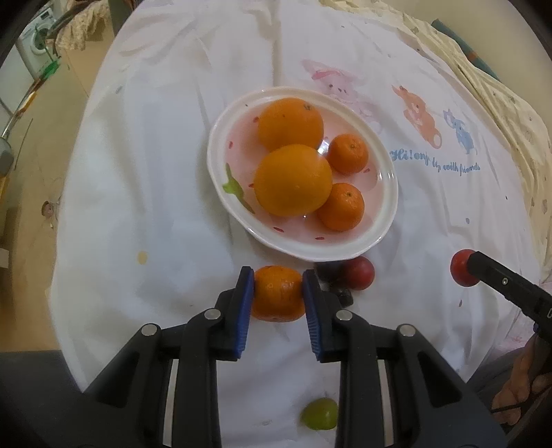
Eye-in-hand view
The distance between the lens and the surface at (253, 367) is 13.5 centimetres.
The range from the camera to the surface at (120, 327) is 11.0 centimetres.
Looking through the camera, the surface at (364, 117) is about 25.1 centimetres away.
Of the surface at (346, 269) and the surface at (447, 267), the more distant from the viewpoint is the surface at (447, 267).
The distance of the surface at (267, 57) from the surface at (447, 267) is about 37.8 centimetres.
